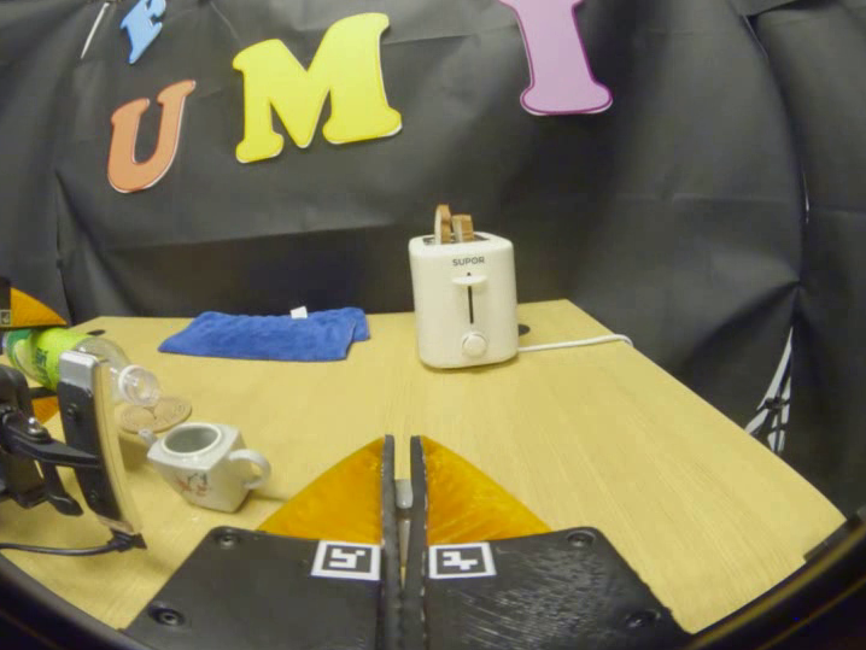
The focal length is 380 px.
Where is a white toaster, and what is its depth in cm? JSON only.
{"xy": [460, 270], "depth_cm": 42.2}
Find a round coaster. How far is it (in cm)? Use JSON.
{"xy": [159, 415], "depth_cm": 33.0}
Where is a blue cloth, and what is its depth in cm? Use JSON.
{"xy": [245, 337], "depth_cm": 57.6}
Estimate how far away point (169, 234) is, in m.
0.750
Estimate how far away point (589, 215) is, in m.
0.596
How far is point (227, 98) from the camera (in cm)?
70.3
